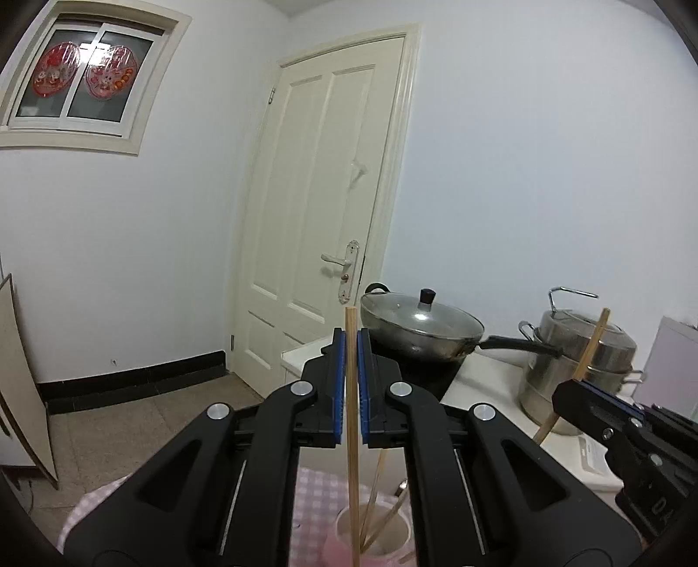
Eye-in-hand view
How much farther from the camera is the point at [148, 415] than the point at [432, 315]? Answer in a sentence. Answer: The gap is 29.6 centimeters.
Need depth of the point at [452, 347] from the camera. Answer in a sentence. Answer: Its depth is about 50.3 centimeters.
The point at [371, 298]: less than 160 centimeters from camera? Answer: Yes
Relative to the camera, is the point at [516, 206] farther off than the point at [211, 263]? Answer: No
